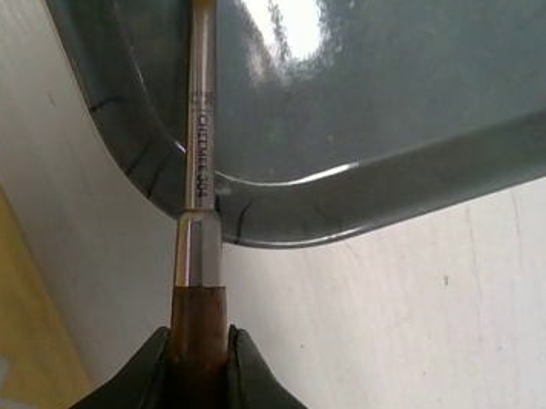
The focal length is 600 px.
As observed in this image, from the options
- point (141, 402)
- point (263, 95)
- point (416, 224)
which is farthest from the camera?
point (416, 224)

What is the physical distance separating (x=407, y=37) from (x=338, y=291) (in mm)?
69

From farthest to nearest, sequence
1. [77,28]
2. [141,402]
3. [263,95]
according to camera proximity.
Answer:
[263,95] → [77,28] → [141,402]

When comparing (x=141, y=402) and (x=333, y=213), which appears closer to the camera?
(x=141, y=402)

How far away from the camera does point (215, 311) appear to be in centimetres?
11.6

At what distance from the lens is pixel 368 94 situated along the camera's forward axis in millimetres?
153

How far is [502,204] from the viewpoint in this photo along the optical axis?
0.572 feet

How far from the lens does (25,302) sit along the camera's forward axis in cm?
15.2

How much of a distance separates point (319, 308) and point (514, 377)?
2.87 inches

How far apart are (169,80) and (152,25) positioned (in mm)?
13

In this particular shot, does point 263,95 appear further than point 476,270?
No

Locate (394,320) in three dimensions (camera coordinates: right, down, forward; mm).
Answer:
(36, 35, 179)

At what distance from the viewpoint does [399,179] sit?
0.155 meters

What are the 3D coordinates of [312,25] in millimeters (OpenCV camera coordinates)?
(9, -41, 146)

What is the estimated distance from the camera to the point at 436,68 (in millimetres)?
154

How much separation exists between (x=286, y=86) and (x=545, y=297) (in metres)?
0.105

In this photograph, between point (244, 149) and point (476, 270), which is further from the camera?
point (476, 270)

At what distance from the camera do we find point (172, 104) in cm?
14.5

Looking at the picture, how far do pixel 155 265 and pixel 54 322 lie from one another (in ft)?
0.102

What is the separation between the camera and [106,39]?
133 mm

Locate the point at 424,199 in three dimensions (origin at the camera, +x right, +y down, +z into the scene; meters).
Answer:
(0.036, -0.001, 0.150)

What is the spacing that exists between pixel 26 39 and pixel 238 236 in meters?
0.066

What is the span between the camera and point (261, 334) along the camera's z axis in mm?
172
